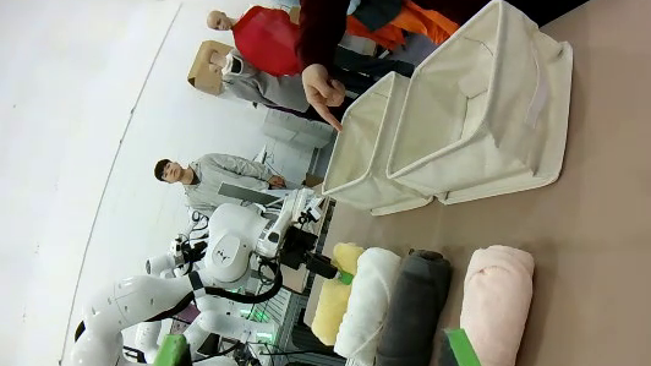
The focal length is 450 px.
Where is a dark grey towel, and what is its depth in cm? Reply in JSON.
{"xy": [419, 295], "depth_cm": 63.0}
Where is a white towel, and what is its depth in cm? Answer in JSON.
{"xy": [356, 342], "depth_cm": 76.8}
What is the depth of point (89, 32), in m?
4.099
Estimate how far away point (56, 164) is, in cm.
403.6
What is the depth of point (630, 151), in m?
0.394
